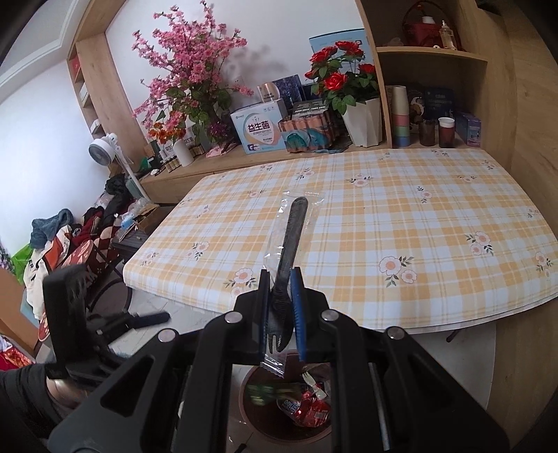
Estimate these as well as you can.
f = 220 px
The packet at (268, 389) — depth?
19.1 in
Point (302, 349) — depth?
2.5 in
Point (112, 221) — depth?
59.2 in
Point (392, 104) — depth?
23.4 in
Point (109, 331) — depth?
6.8 in
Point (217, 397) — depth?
1.6 in
